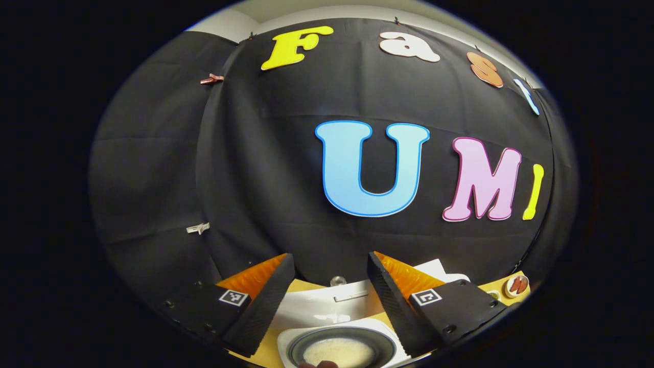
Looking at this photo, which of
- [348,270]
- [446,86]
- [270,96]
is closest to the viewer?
[446,86]

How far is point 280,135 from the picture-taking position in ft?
1.578

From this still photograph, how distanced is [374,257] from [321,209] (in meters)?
0.367

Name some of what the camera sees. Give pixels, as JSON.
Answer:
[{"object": "open rice cooker", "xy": [337, 327]}]

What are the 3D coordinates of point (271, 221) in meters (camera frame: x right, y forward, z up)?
(-0.201, 0.542, -0.135)

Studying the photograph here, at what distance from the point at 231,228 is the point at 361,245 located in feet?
1.695

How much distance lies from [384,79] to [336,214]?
49.8cm

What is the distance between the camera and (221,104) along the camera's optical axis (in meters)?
0.498

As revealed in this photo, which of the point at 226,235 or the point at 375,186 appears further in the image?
the point at 226,235

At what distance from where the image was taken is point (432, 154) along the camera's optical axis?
0.388 m

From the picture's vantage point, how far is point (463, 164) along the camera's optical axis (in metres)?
0.363

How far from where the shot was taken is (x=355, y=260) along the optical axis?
1.660 ft

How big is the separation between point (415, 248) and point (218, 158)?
0.806 meters

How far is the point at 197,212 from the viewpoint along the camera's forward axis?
51.6 centimetres

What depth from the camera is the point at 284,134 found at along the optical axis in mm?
477

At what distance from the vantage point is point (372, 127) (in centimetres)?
41.4

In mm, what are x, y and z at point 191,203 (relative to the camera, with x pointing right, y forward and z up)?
(-553, 489, -74)

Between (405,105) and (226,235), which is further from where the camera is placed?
(226,235)
